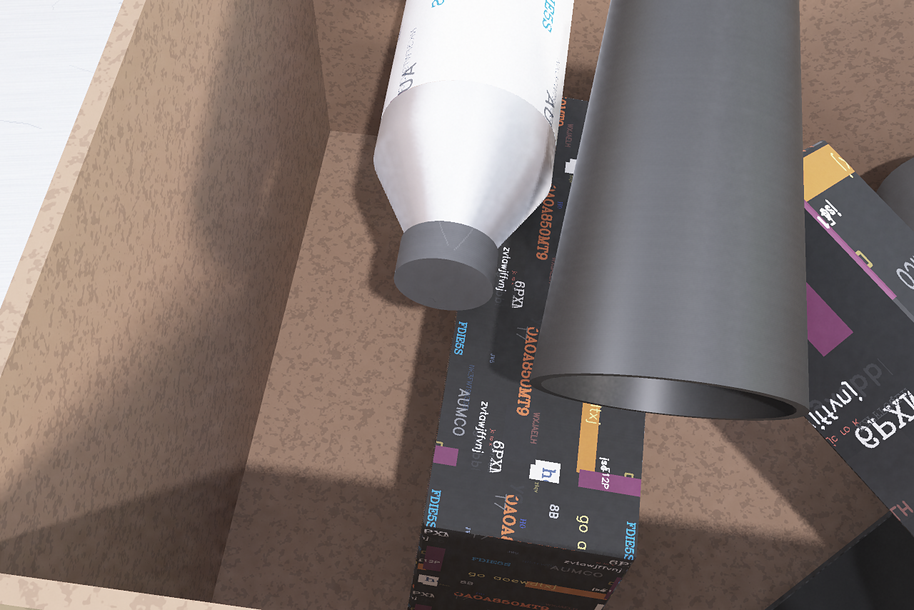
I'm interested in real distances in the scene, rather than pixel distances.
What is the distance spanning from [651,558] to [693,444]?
0.051m

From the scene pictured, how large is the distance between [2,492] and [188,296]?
123 mm

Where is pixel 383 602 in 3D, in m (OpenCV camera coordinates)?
(-0.027, 0.109, 0.440)

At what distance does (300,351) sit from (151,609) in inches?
11.03

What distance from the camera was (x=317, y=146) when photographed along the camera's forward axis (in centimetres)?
53.2

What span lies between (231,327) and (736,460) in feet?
0.664

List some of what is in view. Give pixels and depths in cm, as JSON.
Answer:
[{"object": "cup", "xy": [686, 219], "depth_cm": 27.6}]

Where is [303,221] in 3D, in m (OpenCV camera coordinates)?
(-0.067, -0.036, 0.521)

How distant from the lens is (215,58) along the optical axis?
0.363 metres

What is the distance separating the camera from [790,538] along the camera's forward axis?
45.3 centimetres

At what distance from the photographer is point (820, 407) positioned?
337 millimetres

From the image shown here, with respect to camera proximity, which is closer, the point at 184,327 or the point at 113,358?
the point at 113,358

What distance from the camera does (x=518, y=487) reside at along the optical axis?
0.353 m

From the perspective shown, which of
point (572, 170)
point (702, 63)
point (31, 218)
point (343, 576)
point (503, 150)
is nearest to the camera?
point (702, 63)

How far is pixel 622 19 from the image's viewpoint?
11.96 inches

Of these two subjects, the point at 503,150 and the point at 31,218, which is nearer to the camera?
the point at 503,150

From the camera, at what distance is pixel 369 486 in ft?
1.522

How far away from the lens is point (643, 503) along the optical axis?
460mm
